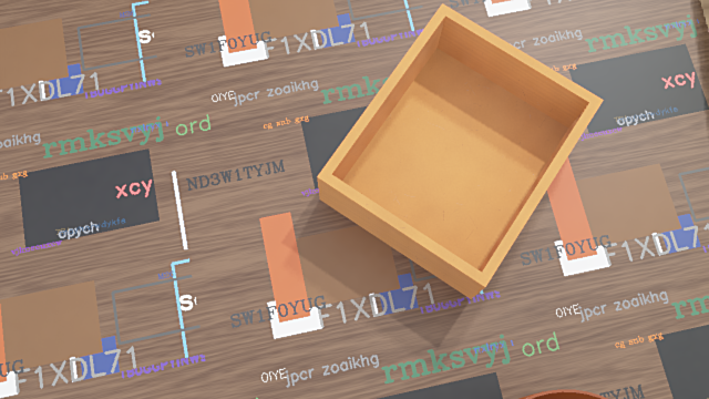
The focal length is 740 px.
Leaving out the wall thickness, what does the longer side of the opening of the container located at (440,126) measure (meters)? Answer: 0.11 m
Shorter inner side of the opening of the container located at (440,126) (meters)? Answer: 0.09 m
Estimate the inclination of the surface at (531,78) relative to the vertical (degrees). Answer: 0 degrees
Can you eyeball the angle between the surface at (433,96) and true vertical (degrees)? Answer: 90 degrees
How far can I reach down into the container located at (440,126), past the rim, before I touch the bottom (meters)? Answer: 0.04 m
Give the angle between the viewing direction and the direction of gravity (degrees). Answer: 15 degrees
